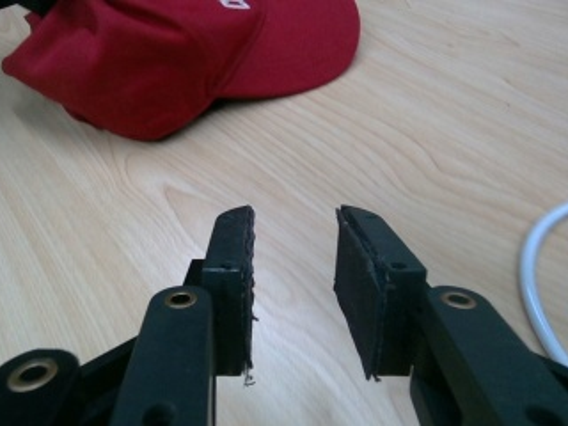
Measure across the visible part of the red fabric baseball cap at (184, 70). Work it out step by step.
Physical span ≈ 22.3 cm
Endpoints: (4, 70), (343, 70)
Span in pixels = 343 − 4 = 339 px
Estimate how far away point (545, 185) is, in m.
0.207
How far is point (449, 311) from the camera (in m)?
0.067
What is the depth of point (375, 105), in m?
0.261
